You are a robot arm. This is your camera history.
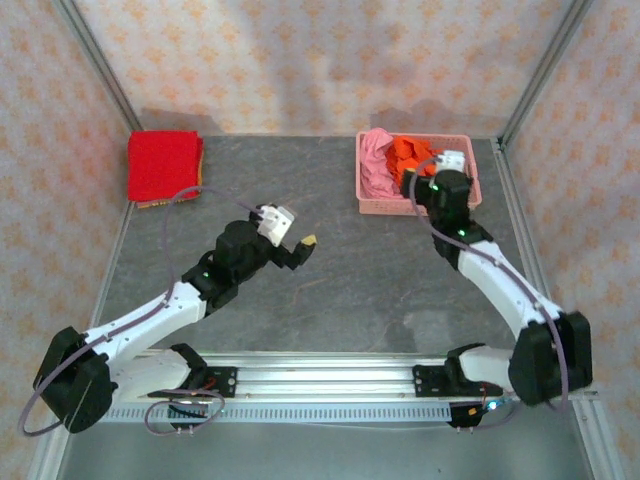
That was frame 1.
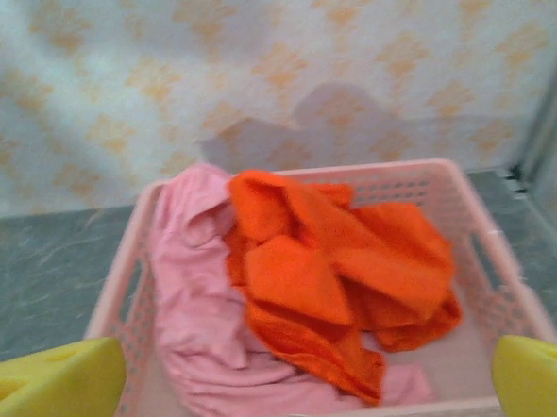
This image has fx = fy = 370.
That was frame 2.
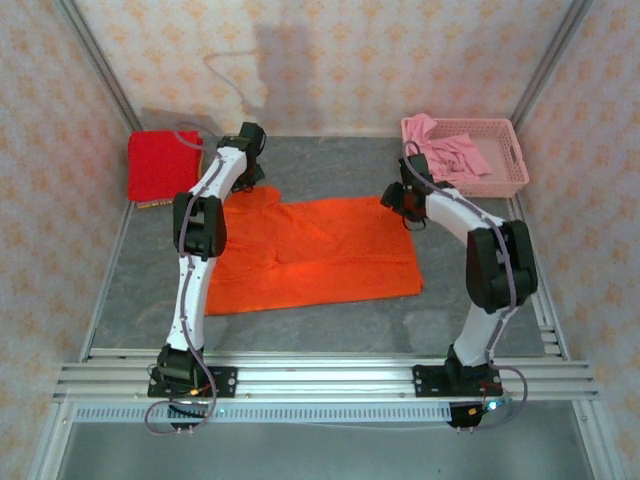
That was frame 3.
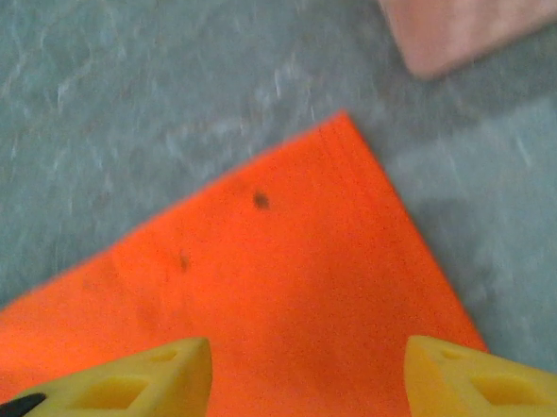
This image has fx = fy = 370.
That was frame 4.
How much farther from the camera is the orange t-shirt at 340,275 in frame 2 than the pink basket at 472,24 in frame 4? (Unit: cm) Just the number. 19.8
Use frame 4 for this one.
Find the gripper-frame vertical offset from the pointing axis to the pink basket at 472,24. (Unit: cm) 7.6 up
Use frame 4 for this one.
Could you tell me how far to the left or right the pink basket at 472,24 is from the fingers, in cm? 5.3 to the right
